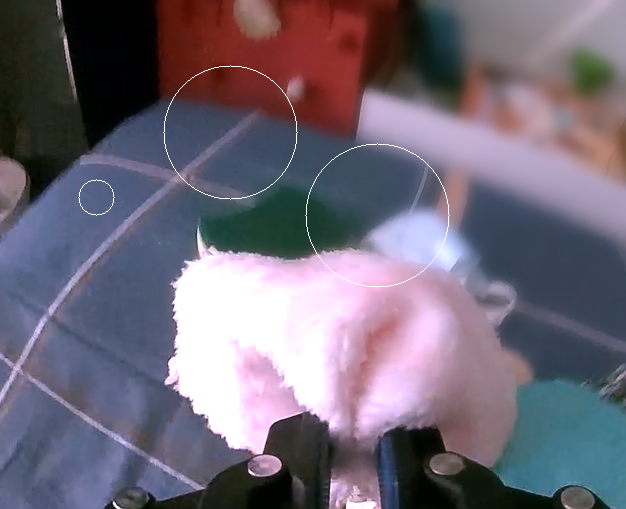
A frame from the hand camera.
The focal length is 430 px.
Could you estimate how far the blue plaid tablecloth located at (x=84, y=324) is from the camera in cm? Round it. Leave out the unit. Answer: 27
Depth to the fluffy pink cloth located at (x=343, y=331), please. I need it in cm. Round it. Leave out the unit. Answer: 9
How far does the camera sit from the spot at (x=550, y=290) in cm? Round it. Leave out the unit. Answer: 33
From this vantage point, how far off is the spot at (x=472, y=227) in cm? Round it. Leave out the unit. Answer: 37
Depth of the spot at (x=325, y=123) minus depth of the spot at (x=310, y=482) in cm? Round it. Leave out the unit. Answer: 43
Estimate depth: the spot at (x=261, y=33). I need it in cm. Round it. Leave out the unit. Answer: 46
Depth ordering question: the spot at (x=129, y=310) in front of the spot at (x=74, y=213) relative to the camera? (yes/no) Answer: yes
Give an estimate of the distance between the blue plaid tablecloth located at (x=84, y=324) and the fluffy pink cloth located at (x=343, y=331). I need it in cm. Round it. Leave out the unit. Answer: 25
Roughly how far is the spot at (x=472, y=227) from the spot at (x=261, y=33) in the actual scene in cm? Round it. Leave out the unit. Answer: 33
